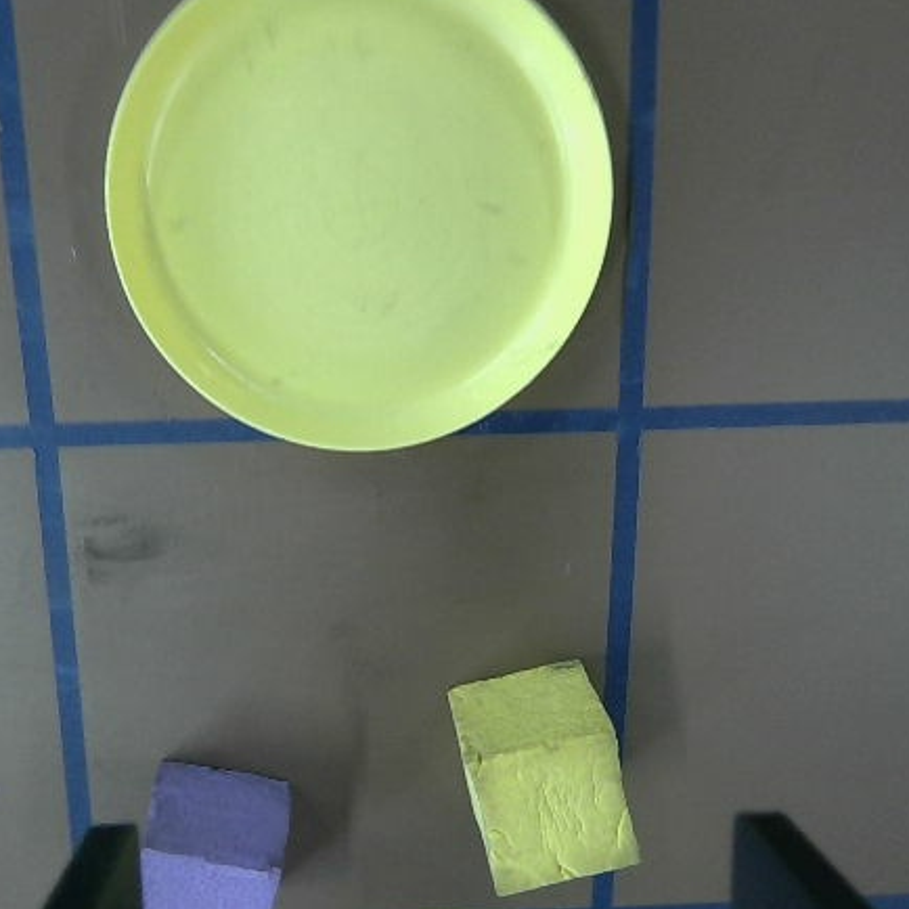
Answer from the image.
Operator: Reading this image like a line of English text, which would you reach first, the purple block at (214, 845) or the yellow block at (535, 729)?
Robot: the purple block
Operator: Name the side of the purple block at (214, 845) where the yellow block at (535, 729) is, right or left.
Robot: right
